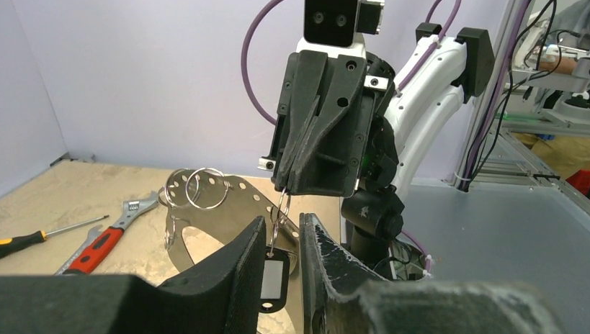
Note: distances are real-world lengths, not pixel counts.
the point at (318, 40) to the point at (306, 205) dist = 0.457 m
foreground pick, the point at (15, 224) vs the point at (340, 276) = the point at (340, 276)
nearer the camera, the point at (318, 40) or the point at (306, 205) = the point at (318, 40)
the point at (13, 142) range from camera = 0.705 m
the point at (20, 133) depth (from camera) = 0.719 m
